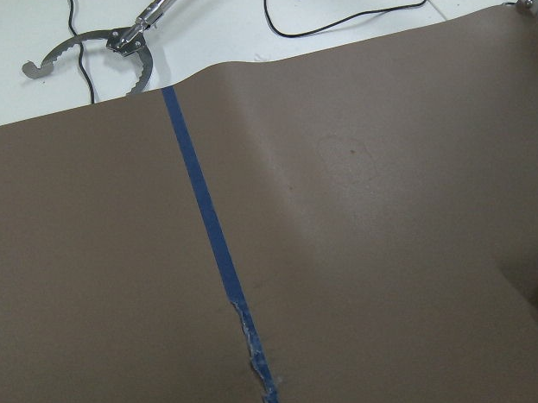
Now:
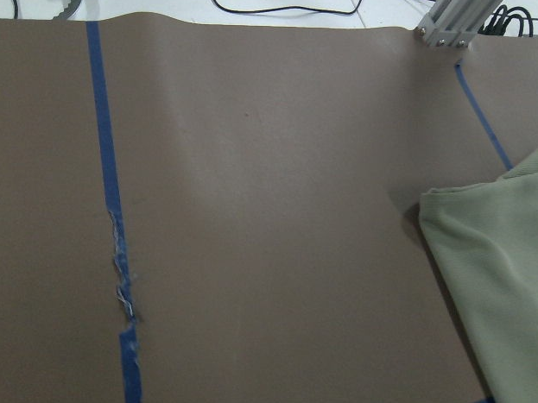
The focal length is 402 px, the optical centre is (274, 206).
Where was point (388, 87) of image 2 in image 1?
[507, 79]
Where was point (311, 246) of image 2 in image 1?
[475, 300]
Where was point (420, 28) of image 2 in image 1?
[524, 0]
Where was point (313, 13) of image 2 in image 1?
[380, 14]
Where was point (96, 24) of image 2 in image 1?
[172, 89]
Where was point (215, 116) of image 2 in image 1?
[319, 161]
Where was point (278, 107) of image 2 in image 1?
[387, 134]
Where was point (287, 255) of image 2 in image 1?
[450, 318]
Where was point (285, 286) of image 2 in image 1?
[459, 360]
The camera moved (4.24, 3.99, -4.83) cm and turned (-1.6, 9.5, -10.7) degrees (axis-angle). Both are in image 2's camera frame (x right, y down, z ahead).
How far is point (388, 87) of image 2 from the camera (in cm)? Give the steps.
Same point in image 1: (507, 79)
Lens distortion: small
With the camera's turn undone = (507, 79) rotated by (1.6, -9.5, 10.7) degrees = (445, 114)
Disparity in x = 445 − 388 = 57 px
Pixels from centre = 445 − 274 = 171 px
Depth = (focal length × move right − pixels from centre × move ahead) ÷ disparity = (402 × 4.24 − 171 × (-4.83)) ÷ 57 = (1704.48 − (-825.93)) ÷ 57 = 2530.41 ÷ 57 = 44.4 cm
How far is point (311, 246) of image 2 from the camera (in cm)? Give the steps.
Same point in image 1: (475, 300)
Lens distortion: small
With the camera's turn undone = (475, 300) rotated by (1.6, -9.5, 10.7) degrees = (379, 310)
Disparity in x = 379 − 311 = 68 px
Pixels from centre = 379 − 274 = 105 px
Depth = (focal length × move right − pixels from centre × move ahead) ÷ disparity = (402 × 4.24 − 105 × (-4.83)) ÷ 68 = (1704.48 − (-507.15)) ÷ 68 = 2211.63 ÷ 68 = 32.5 cm
